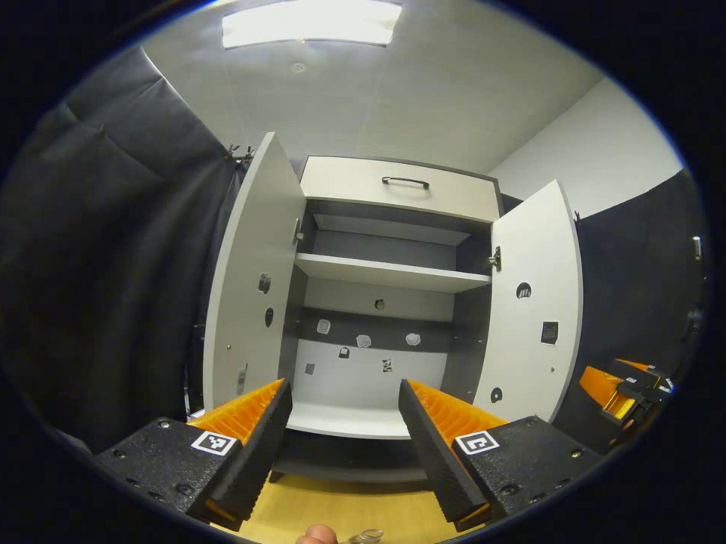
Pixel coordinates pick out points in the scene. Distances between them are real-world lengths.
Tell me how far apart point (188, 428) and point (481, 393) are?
541 millimetres

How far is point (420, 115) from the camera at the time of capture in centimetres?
156.1

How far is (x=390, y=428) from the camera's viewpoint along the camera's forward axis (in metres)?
0.484

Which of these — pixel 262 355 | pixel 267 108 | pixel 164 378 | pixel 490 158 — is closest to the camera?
pixel 262 355

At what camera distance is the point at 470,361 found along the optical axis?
1.765ft

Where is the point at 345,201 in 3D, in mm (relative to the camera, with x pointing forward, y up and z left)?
(527, 183, 37)

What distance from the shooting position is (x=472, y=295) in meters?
0.616

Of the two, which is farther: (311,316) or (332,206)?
(311,316)

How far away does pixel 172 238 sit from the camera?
1.927ft

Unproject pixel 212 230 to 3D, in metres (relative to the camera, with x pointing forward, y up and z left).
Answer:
(0.804, 0.188, 0.589)

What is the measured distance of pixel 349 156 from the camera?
56.6cm

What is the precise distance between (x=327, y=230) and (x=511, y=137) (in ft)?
6.748

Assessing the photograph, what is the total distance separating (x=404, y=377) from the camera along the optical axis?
689 millimetres

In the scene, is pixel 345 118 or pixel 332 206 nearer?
pixel 332 206

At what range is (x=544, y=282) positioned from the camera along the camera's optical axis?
1.060 ft

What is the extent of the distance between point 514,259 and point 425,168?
0.333 m

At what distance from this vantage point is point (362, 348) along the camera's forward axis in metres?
0.709

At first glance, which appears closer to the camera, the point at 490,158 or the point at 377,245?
the point at 377,245

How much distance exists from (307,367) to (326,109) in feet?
6.847

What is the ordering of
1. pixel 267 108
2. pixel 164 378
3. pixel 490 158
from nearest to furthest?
pixel 164 378
pixel 267 108
pixel 490 158

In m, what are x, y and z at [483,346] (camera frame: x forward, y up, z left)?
(0.485, -0.192, -0.282)

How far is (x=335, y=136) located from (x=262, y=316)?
215.7 centimetres

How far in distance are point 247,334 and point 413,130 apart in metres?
2.167
